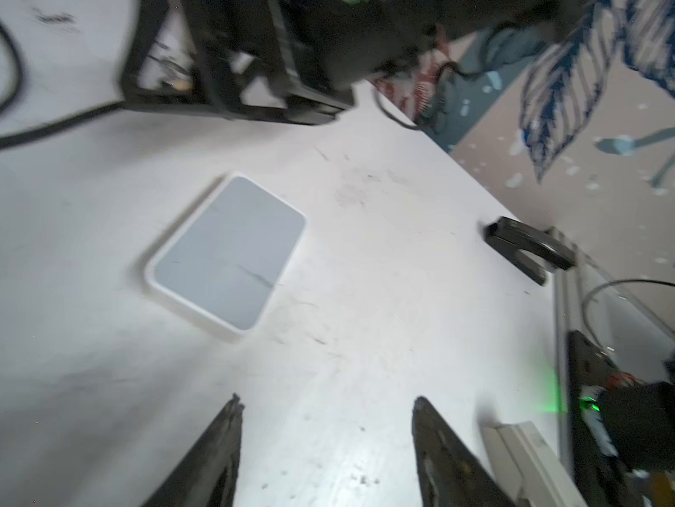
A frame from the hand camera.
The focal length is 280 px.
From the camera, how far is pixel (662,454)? About 23.9 cm.
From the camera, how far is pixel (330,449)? About 17.5 cm.
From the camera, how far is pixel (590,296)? About 44.5 cm.
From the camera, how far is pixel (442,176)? About 41.4 cm.
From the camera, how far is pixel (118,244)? About 17.1 cm.
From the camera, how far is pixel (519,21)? About 11.5 cm.
